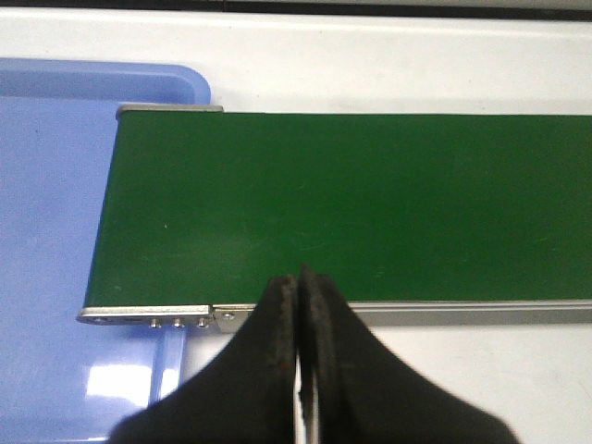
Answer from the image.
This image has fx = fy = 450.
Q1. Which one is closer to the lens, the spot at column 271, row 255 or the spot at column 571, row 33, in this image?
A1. The spot at column 271, row 255

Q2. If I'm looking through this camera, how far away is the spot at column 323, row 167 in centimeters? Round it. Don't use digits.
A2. Thirty-three centimetres

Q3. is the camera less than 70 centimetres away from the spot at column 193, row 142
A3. Yes

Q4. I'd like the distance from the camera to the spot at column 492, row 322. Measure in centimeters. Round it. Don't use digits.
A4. Thirty-three centimetres

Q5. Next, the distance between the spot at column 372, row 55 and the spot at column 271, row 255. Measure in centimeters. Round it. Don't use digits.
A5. Twenty-seven centimetres

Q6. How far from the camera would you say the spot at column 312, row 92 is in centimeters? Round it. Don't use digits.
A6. Forty-four centimetres

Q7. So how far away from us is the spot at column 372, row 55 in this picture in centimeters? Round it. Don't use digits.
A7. Forty-seven centimetres

